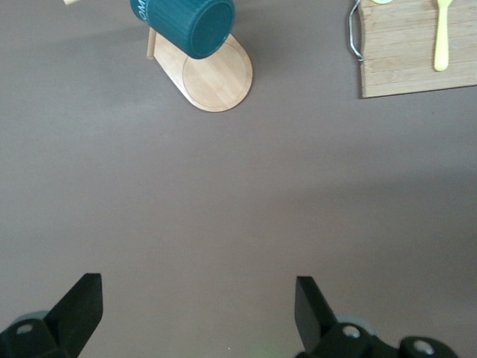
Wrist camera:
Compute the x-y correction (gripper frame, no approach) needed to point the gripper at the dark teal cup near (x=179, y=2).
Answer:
left: 3.2 cm, up: 21.9 cm
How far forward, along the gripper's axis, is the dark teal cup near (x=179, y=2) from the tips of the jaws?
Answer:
approximately 19.0 cm
